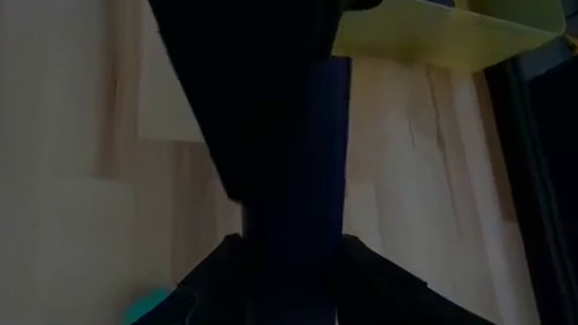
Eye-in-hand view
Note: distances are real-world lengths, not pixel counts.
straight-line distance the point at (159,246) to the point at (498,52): 294 millimeters
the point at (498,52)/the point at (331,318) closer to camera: the point at (331,318)
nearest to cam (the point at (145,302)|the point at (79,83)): the point at (145,302)
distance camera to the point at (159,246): 213 millimeters
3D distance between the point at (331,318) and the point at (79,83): 200 millimeters
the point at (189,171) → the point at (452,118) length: 222 millimeters
